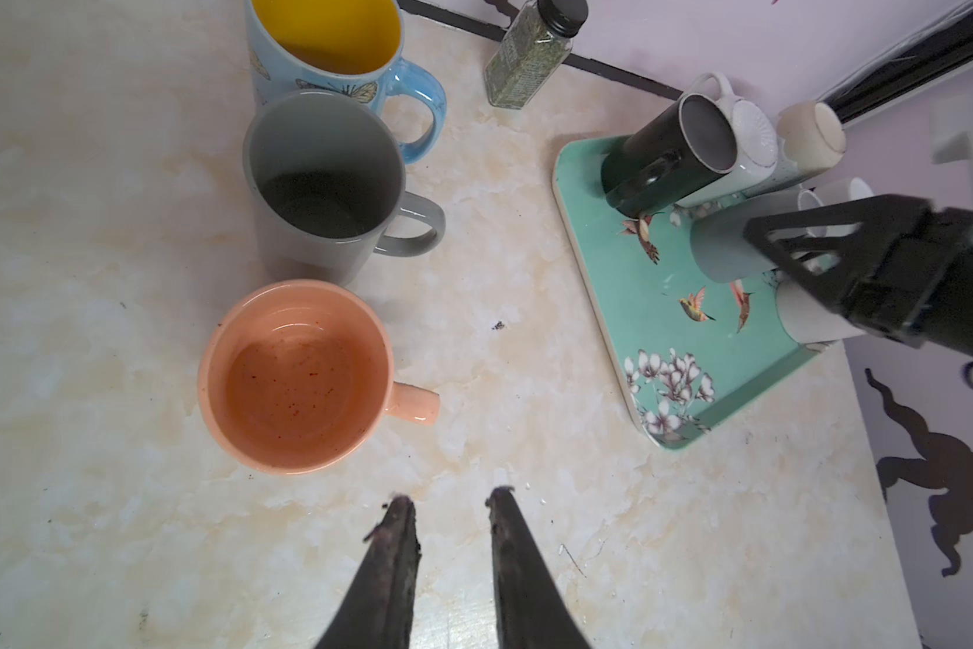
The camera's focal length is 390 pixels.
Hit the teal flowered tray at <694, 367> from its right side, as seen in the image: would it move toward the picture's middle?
yes
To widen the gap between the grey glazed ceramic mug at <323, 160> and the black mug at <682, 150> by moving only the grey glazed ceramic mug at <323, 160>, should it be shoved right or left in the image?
left
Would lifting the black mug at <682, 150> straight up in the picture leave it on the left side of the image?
no
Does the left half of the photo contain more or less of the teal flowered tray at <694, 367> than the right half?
less
